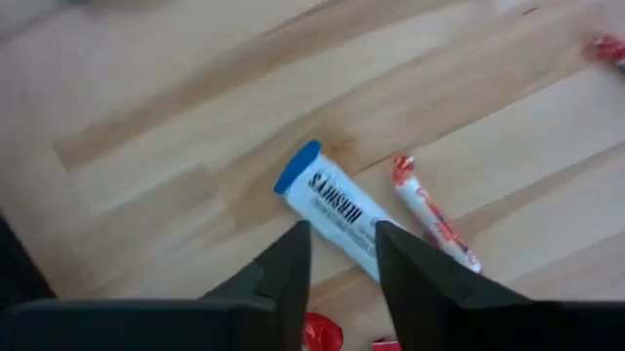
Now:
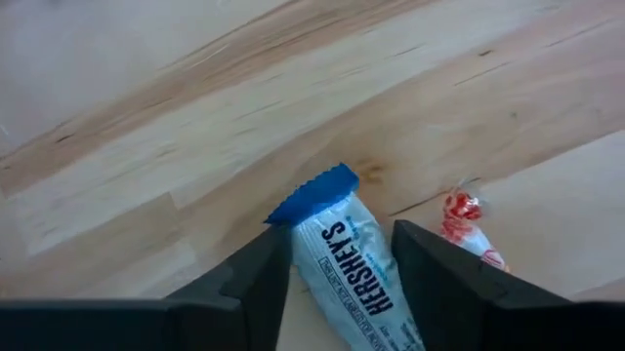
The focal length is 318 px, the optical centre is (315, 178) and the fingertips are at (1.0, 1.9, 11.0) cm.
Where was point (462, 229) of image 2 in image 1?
[403, 177]
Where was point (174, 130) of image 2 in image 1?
[203, 117]
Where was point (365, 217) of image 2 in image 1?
[342, 172]
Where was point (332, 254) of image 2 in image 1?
[318, 194]
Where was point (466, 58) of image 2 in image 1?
[404, 66]
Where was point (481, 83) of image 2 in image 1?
[414, 83]
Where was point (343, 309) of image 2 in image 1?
[334, 226]
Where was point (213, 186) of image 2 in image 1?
[236, 157]
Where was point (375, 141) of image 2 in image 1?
[346, 123]
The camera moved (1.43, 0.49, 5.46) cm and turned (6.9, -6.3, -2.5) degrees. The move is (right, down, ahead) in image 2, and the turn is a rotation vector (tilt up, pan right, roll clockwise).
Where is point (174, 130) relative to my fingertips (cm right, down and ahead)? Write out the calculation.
Same point in image 1: (203, 117)
Lens distortion: small
With the camera's turn undone = (203, 117) rotated by (-6.9, 6.3, 2.5) degrees = (244, 153)
Parallax in x = 244 - 174 = 70 px
Pixels from centre = 244 - 315 = -71 px
Depth = (focal length * move right - pixels from centre * move ahead) / parallax = (318 * 1.43 - (-71) * 5.46) / 70 = (454.74 - (-387.66)) / 70 = 842.4 / 70 = 12.0 cm
Right of the camera = (x - centre x) * depth / focal length = (174 - 315) * 12.0 / 318 = -5.3 cm
Down from the camera = (y - centre y) * depth / focal length = (130 - 178) * 12.0 / 318 = -1.8 cm
From the fingertips = (right, down, depth) - fingertips = (-5.3, -1.8, 12.0) - (1.0, 1.9, 11.0) = (-6.3, -3.7, 1.0) cm
Would closing now pinch that exact spot? no
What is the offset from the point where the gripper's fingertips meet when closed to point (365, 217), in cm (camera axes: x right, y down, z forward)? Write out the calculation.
Same point in image 1: (342, 172)
Lens distortion: small
With the camera's turn undone = (342, 172) rotated by (-6.9, 6.3, 2.5) degrees = (377, 213)
Parallax in x = 377 - 365 = 12 px
Pixels from centre = 377 - 315 = 62 px
Depth = (focal length * move right - pixels from centre * move ahead) / parallax = (318 * 1.43 - 62 * 5.46) / 12 = (454.74 - 338.52) / 12 = 116.22 / 12 = 9.7 cm
Right of the camera = (x - centre x) * depth / focal length = (365 - 315) * 9.7 / 318 = 1.5 cm
Down from the camera = (y - centre y) * depth / focal length = (217 - 178) * 9.7 / 318 = 1.2 cm
From the fingertips = (right, down, depth) - fingertips = (1.5, 1.2, 9.7) - (1.0, 1.9, 11.0) = (0.5, -0.7, -1.3) cm
Would closing now pinch that exact spot? maybe
